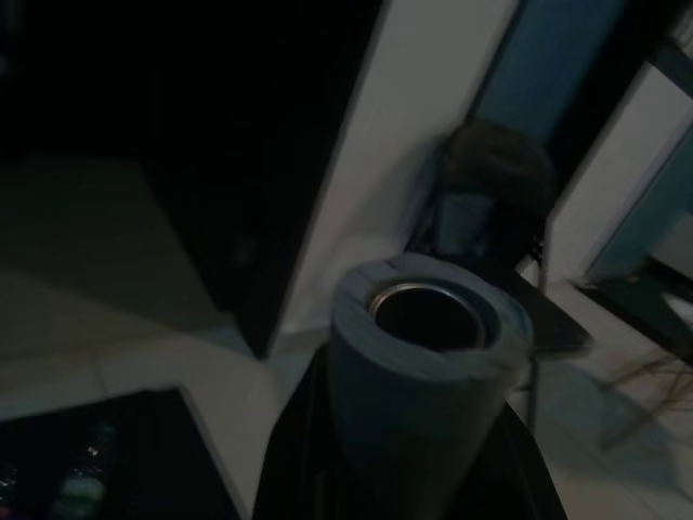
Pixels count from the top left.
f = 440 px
camera distance: pixel (430,199) less than pixel (48,352)? Yes or no?
no
Check: pixel (506,27) nearer than 400 mm to camera? Yes or no?
no
Kindly provide the distance between pixel (48,352) and pixel (319,274). Answer in millimeters. Just the number.
594
